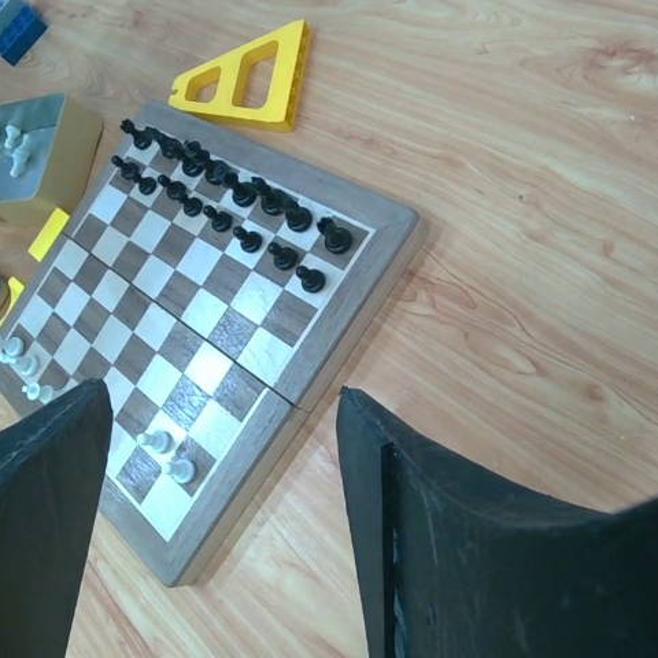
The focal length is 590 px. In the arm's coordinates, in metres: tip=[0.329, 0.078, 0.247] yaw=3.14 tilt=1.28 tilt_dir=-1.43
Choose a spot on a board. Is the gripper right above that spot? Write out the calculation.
Board: pixel (167, 314)
Where the gripper would land: (415, 485)
Gap right in the picture: about -0.163 m
Gap up in the picture: about 0.131 m
Picture right, in the arm's axes = (cos(yaw), sin(yaw)) = (cos(3.14), sin(3.14)) = (-1.000, 0.002)
Picture up, in the arm's axes = (-sin(yaw), cos(yaw)) = (-0.002, -1.000)
Move = gap right * picture right + gap up * picture up = -0.163 * (-1.000, 0.002) + 0.131 * (-0.002, -1.000) = (0.163, -0.131) m
Target = tip + move = (0.329, 0.078) + (0.163, -0.131) = (0.492, -0.053) m
Distance to move = sqrt(0.163^2 + (-0.131)^2) = 0.209 m
Lined up (within 0.02 m)? 0.209 >= 0.02, so no
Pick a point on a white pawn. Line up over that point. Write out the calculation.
White pawn: pixel (180, 466)
Where the gripper would land: (415, 485)
Gap right in the picture: about -0.144 m
Gap up in the picture: about 0.018 m
Picture right, in the arm's axes = (cos(yaw), sin(yaw)) = (cos(3.14), sin(3.14)) = (-1.000, 0.002)
Picture up, in the arm's axes = (-sin(yaw), cos(yaw)) = (-0.002, -1.000)
Move = gap right * picture right + gap up * picture up = -0.144 * (-1.000, 0.002) + 0.018 * (-0.002, -1.000) = (0.144, -0.018) m
Target = tip + move = (0.329, 0.078) + (0.144, -0.018) = (0.473, 0.060) m
Distance to move = sqrt(0.144^2 + (-0.018)^2) = 0.145 m
Lined up before moving (within 0.02 m)? 0.145 >= 0.02, so no
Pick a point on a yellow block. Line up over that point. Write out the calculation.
Yellow block: pixel (224, 71)
Where the gripper would land: (415, 485)
Gap right in the picture: about -0.119 m
Gap up in the picture: about 0.348 m
Picture right, in the arm's axes = (cos(yaw), sin(yaw)) = (cos(3.14), sin(3.14)) = (-1.000, 0.002)
Picture up, in the arm's axes = (-sin(yaw), cos(yaw)) = (-0.002, -1.000)
Move = gap right * picture right + gap up * picture up = -0.119 * (-1.000, 0.002) + 0.348 * (-0.002, -1.000) = (0.118, -0.348) m
Target = tip + move = (0.329, 0.078) + (0.118, -0.348) = (0.447, -0.270) m
Distance to move = sqrt(0.118^2 + (-0.348)^2) = 0.367 m
Lined up before moving (within 0.02 m)? 0.367 >= 0.02, so no
